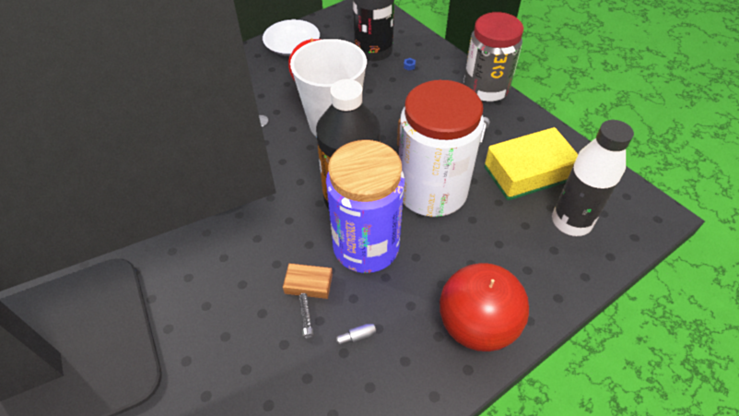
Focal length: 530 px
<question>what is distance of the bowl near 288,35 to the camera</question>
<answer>~829 mm</answer>
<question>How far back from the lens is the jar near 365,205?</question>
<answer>~476 mm</answer>
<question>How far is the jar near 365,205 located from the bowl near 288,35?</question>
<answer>~458 mm</answer>
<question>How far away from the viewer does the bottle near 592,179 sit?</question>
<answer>~527 mm</answer>
